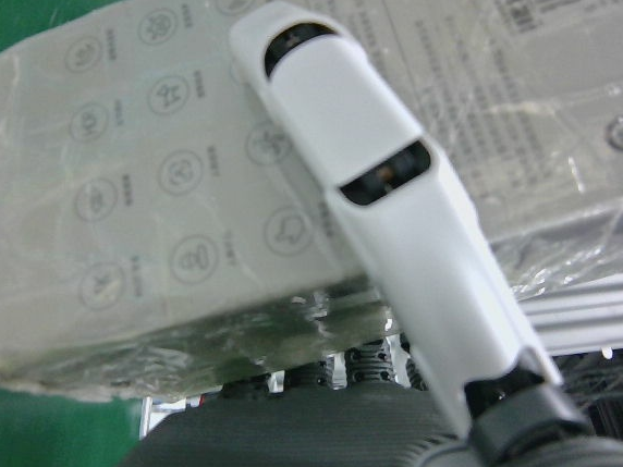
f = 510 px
farther from camera: the surface at column 205, row 97 or the surface at column 500, row 154?

surface at column 205, row 97

Along the viewing direction, how far away is the box @ column 146, row 220, in cm? Round it.

12

does the surface at column 554, row 457 sit closer to the lens than the surface at column 589, row 52 does

Yes.

Depth to the surface at column 215, row 42, please. Measure in cm. Round it.

12

